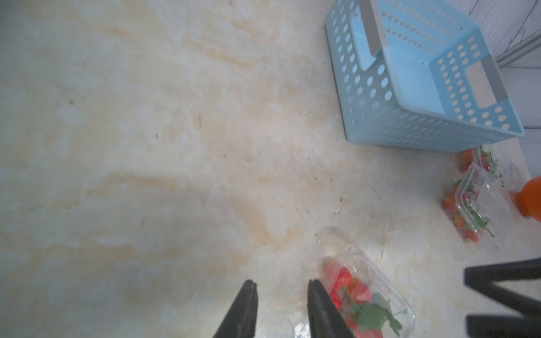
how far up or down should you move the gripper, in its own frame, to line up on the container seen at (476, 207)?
down: 9.3 cm
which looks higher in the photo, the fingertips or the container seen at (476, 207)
the container seen at (476, 207)
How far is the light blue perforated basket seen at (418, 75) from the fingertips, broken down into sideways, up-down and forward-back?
right: 27.1 cm, up: 8.4 cm and forward: 33.5 cm
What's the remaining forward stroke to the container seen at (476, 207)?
approx. 18.8 cm
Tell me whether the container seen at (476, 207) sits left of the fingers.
no
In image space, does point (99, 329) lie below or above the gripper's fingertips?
below
